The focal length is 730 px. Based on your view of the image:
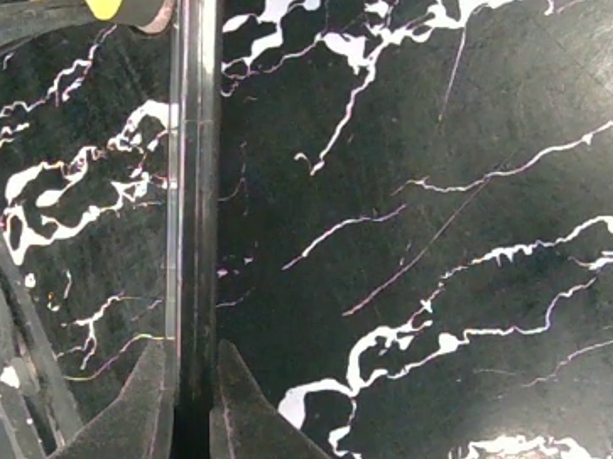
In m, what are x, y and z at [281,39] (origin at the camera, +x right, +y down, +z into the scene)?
(-0.011, -0.072, 0.284)

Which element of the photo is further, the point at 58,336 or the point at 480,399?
the point at 58,336

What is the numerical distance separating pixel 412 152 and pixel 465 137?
1.8 cm

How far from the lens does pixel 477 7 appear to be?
0.846 ft

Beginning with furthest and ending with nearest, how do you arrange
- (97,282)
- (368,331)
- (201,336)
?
(97,282)
(368,331)
(201,336)

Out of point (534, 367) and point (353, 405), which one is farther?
point (353, 405)

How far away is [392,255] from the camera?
10.82 inches

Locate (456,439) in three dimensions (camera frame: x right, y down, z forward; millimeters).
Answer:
(53, 76, 271)

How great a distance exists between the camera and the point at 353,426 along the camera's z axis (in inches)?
11.23

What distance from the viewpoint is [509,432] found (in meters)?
0.26

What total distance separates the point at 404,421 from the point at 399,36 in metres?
0.14

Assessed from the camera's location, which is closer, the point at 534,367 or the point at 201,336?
the point at 201,336

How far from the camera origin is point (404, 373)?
27.6 centimetres

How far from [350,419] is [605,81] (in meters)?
0.15

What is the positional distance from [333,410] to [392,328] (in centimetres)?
4.2

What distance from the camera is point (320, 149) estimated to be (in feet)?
0.92

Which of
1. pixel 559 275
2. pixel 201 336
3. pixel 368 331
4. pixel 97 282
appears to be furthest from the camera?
pixel 97 282

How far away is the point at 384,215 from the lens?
0.28 meters

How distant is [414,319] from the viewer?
10.77 inches

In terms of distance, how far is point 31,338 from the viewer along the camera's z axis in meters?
0.34

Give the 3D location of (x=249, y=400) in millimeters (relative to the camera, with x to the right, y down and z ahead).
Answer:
(-9, 25, 106)

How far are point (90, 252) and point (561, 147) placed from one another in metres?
0.20

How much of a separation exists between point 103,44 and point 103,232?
0.08 meters
